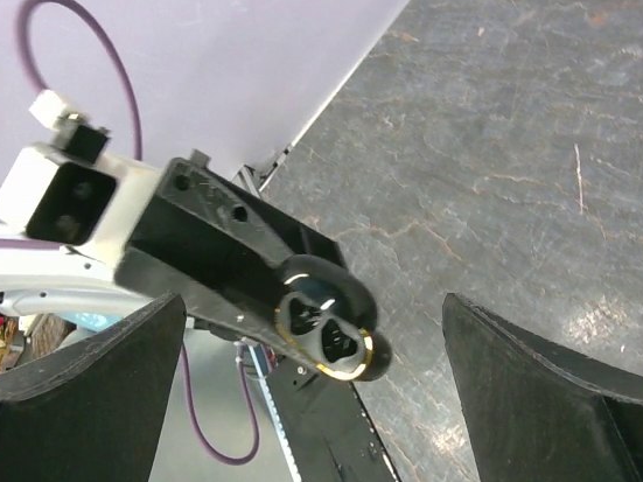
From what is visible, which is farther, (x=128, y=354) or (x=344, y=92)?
(x=344, y=92)

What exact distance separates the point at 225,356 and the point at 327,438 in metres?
0.23

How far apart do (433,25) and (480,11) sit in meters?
0.07

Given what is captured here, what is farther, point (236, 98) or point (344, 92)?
point (236, 98)

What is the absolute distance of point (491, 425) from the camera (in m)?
0.11

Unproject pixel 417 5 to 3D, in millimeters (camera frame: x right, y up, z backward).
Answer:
(131, 324, -623)

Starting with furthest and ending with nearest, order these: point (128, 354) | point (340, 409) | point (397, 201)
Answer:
point (397, 201) → point (340, 409) → point (128, 354)

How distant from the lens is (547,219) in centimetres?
41.8

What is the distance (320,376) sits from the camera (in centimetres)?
54.3

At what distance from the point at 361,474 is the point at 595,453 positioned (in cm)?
45.2

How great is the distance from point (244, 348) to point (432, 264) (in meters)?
0.32

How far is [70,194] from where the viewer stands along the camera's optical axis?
210 millimetres

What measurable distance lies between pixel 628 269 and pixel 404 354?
0.22 m

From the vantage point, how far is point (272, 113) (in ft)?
2.49

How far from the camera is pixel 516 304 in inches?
16.36

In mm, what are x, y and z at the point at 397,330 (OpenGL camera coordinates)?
(82, -97, -493)

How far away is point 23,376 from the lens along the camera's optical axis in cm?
8.3

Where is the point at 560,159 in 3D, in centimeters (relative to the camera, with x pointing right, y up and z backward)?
(22.4, 7.7, -42.5)

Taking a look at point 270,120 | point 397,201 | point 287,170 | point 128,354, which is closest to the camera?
point 128,354

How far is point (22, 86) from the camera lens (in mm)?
594

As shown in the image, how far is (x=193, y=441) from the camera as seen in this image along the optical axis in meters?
0.68

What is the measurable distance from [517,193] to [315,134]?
0.34 meters
